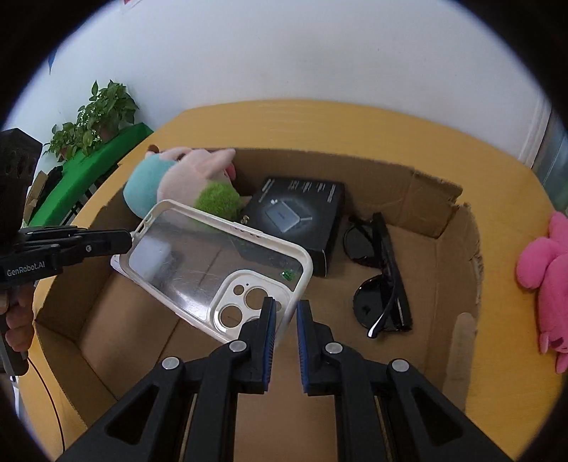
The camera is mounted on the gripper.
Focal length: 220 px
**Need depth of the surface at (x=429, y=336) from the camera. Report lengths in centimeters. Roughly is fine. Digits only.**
17

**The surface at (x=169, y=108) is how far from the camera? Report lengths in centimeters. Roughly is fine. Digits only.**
75

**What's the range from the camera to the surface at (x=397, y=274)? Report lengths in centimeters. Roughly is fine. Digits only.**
18

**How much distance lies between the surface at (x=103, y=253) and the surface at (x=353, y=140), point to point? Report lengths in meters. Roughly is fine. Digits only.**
0.45

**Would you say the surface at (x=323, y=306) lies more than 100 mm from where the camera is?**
yes

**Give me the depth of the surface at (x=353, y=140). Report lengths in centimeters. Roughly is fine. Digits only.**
40

